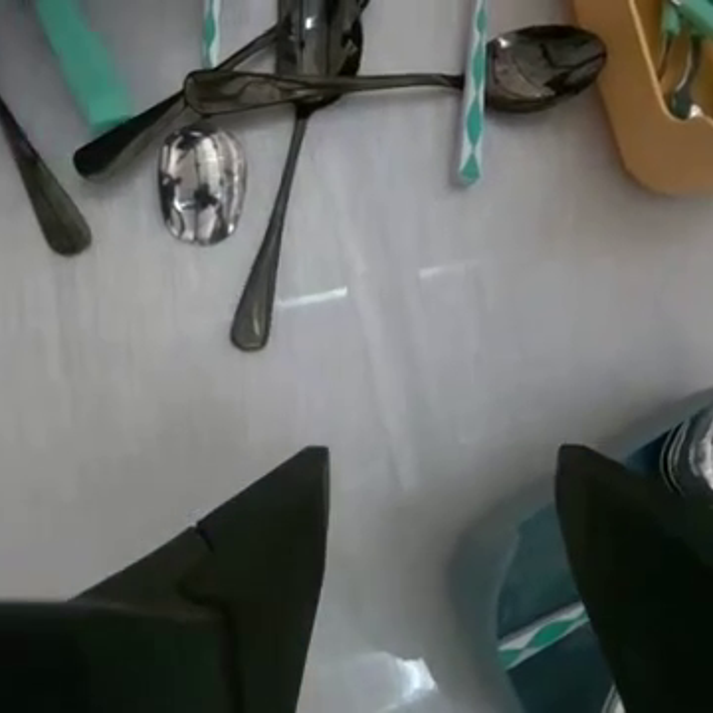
[request] Work out how long the silver spoon at pixel (203, 171) is. No need to be exact. Tell me briefly.
[reply] Looks like 53 mm.
[request] Estimate depth: the white-and-teal patterned handle at pixel (476, 68). No need to be exact. Tell me briefly.
[reply] Around 313 mm.
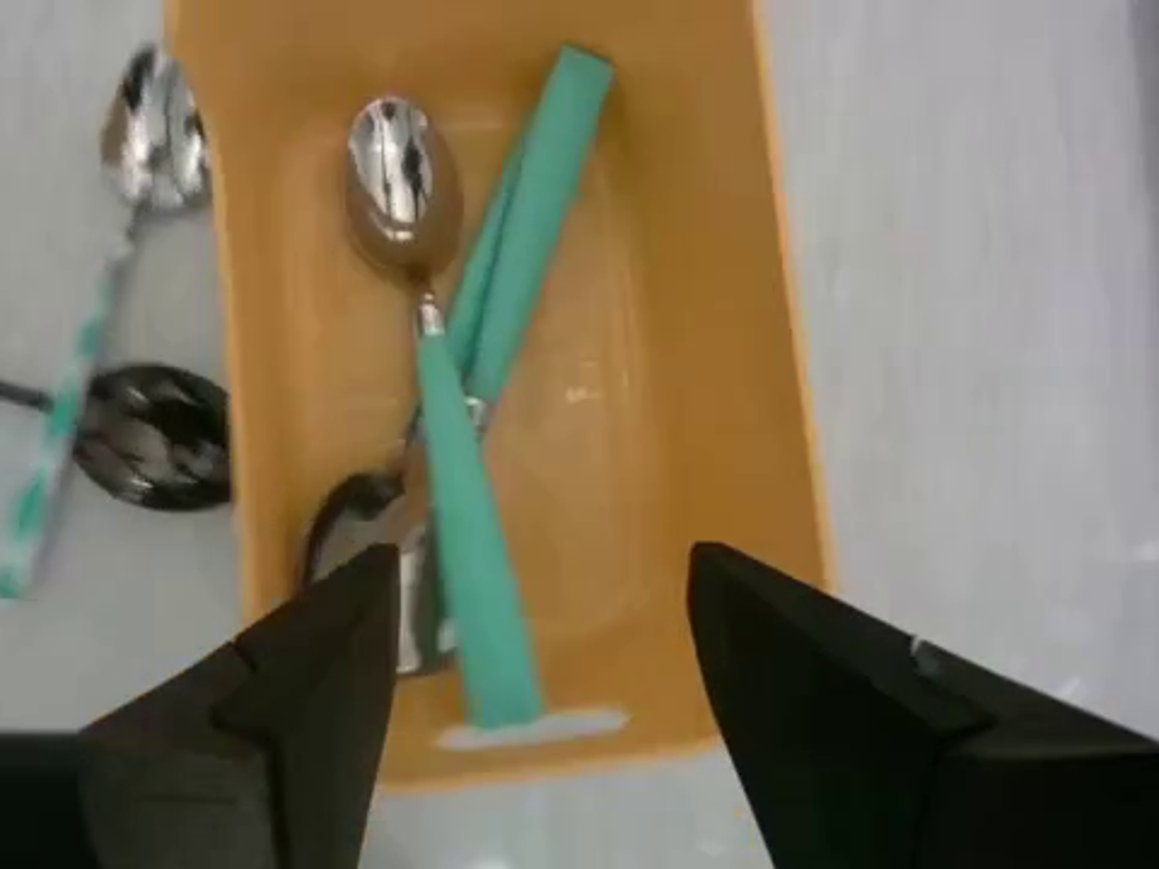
[request] Work out how long the teal handle at pixel (498, 667) is. No need to be exact. Tell me briefly.
[reply] Looks like 110 mm.
[request] Estimate depth: the orange bin at pixel (648, 445). No need to be exact. Tell me briefly.
[reply] Around 255 mm.
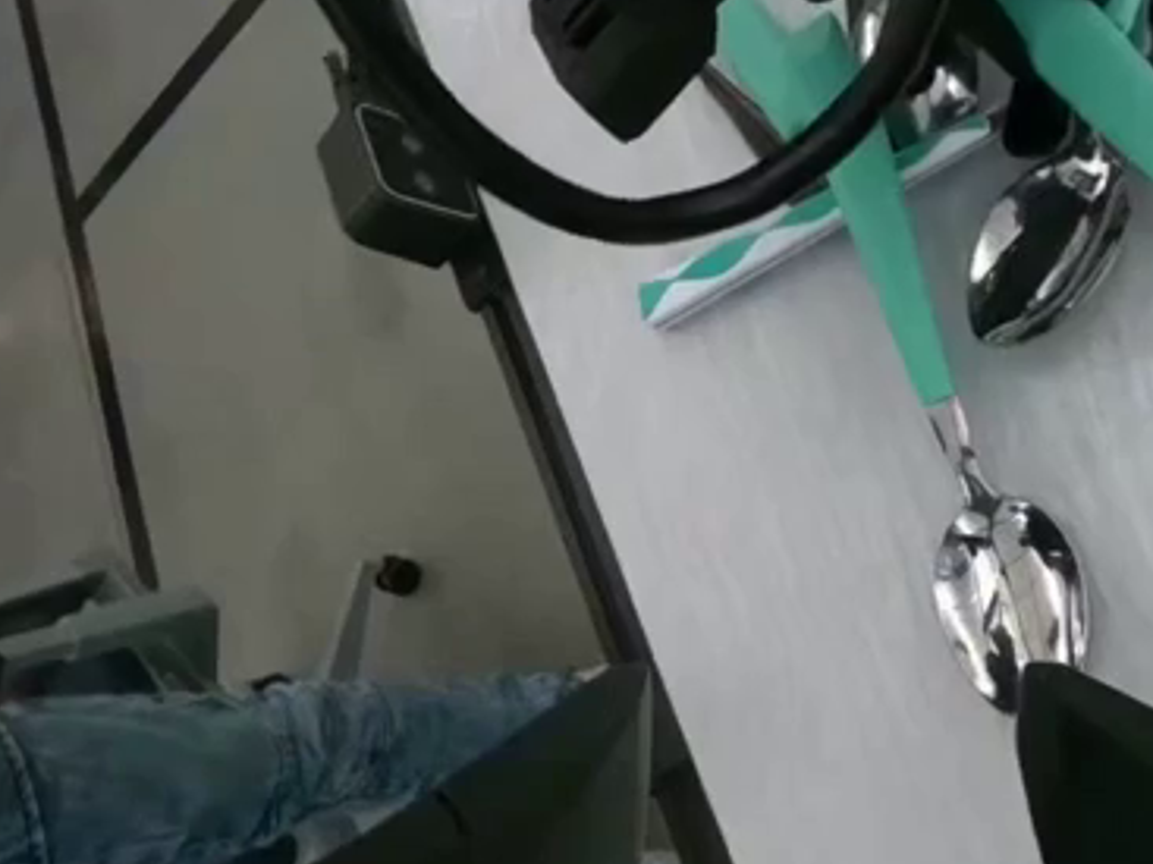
[request] Work out how long the spoon at pixel (1047, 252) is. No need to be exact. Tell me briefly.
[reply] Looks like 52 mm.
[request] Estimate depth: the spoon at pixel (1047, 252). No need to be exact. Tell me briefly.
[reply] Around 254 mm.
